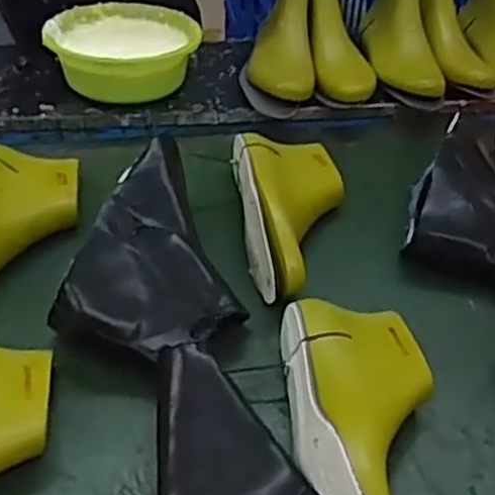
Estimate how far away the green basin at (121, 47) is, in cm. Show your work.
Edge pixels: (41, 42), (201, 42)
Real size: about 21.1 cm
Size in pixels = 201 - 41 = 160 px
Focal length: about 730 px
Depth = focal length * real size / size in pixels = 730 * 21.1 / 160 = 96.3 cm
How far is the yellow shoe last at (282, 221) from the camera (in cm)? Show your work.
Edge pixels: (246, 132), (274, 302)
Real size: about 18.2 cm
Size in pixels = sqrt((274 - 246)^2 + (302 - 132)^2) = 172 px
Depth = focal length * real size / size in pixels = 730 * 18.2 / 172 = 77.2 cm
